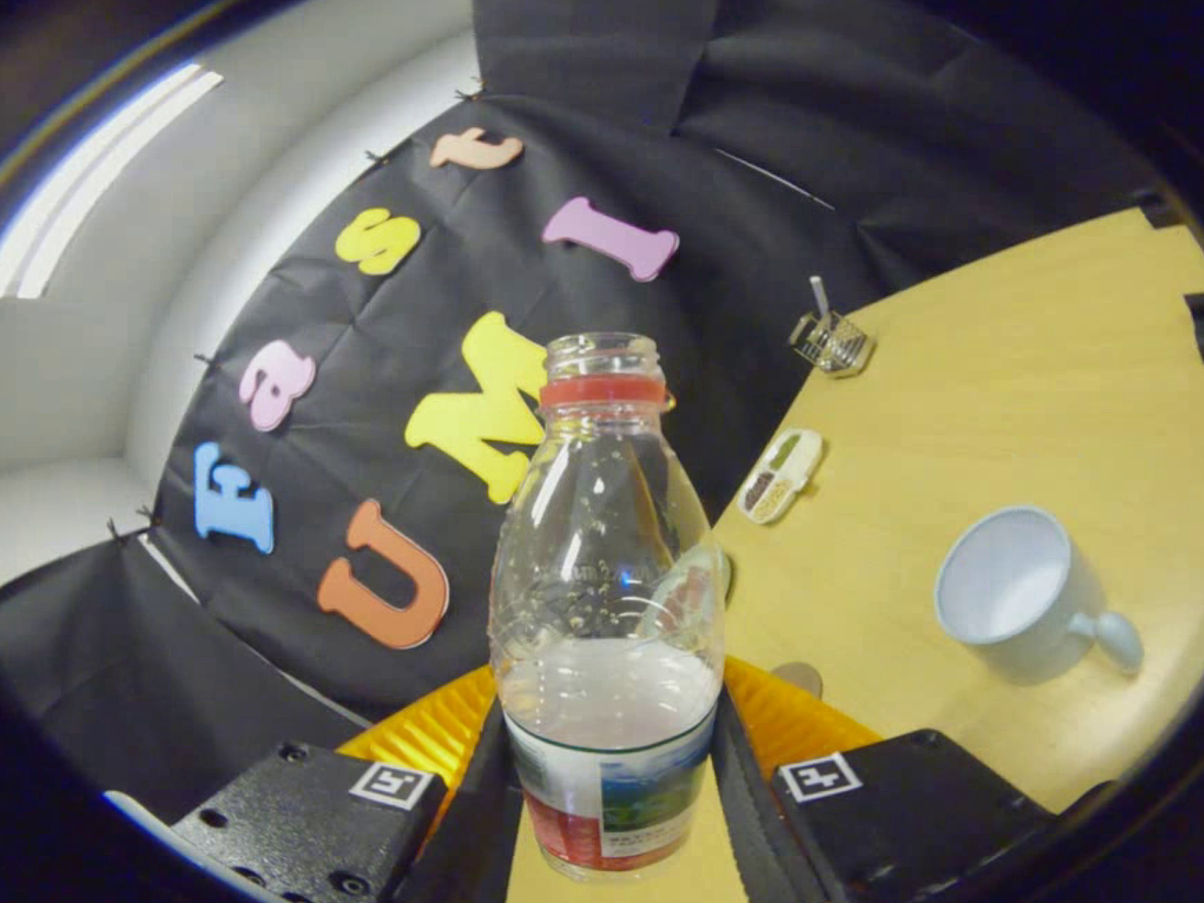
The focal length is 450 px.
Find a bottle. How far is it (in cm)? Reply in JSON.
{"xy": [607, 560], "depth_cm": 9.1}
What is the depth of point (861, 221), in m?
0.753
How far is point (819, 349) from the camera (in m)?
0.611
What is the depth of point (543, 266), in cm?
85.5
